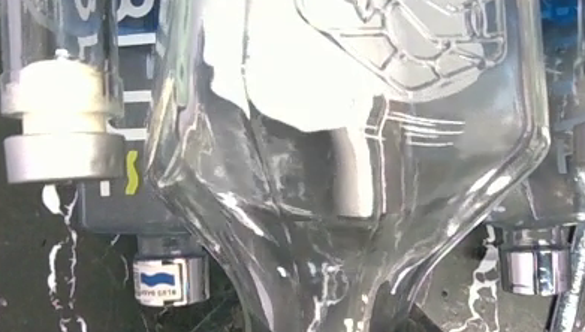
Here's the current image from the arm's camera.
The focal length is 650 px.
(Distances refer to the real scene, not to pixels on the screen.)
(1) Please compute the straight-line distance between point [51, 298] and point [395, 329]. Tell me briefly.
Solution: Close to 281 mm.
(2) Say which is more distant from the camera: point [51, 298] or point [93, 56]. Answer in a sentence.
Solution: Point [51, 298] is the farther one.
(3) closer one? point [395, 329] / point [83, 30]
Answer in a sentence.
Solution: Point [395, 329] sits closer.
(4) Could you estimate how far point [484, 180] is from the camera? Tell me briefly.
Solution: 116 mm, roughly.
(5) Please estimate how far point [93, 56] lies from point [83, 30]. Tell me briefly.
Solution: Close to 8 mm.
(6) Can you tell how far point [36, 144] is from the camera? Tell me briefly.
Solution: 181 mm or so.
(7) distance from camera to point [510, 11]? Answer in a sentence.
Solution: The camera is 118 mm from point [510, 11].
